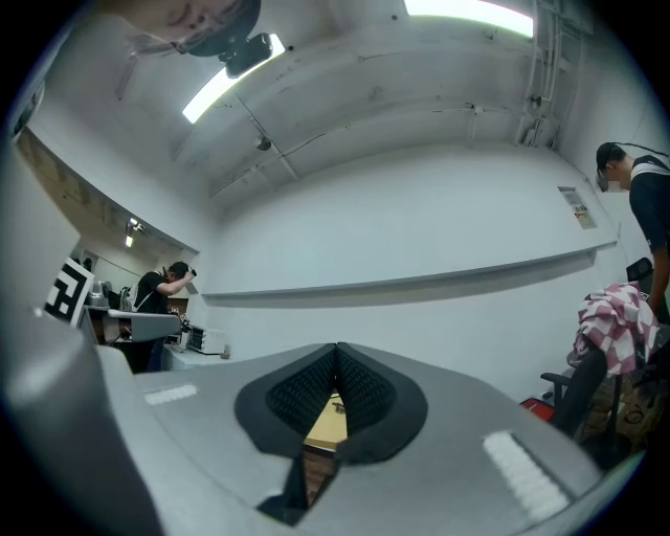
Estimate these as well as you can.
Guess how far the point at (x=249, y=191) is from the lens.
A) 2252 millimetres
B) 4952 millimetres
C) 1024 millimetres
A
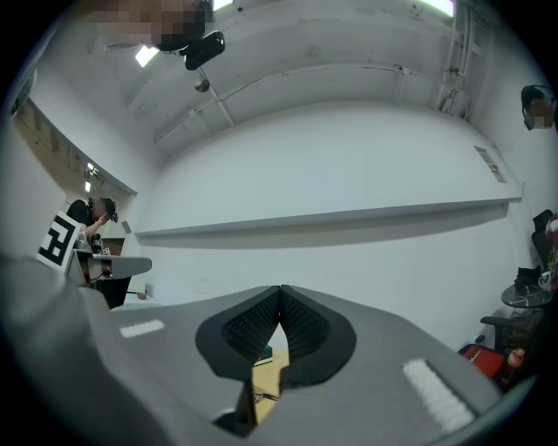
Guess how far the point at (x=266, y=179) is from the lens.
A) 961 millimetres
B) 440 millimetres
A
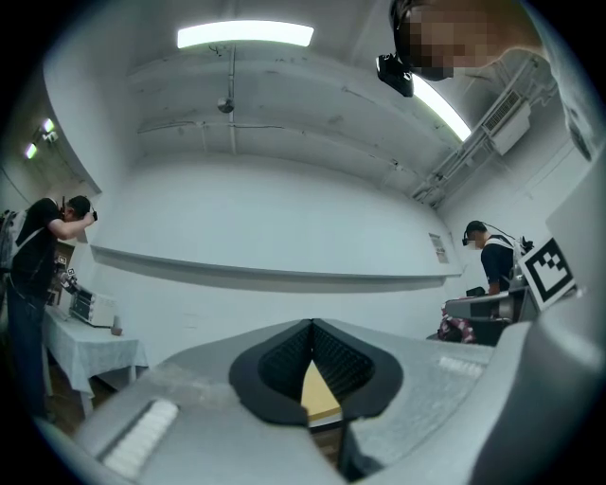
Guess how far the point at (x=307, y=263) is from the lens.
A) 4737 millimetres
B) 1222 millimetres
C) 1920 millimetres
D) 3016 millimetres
B
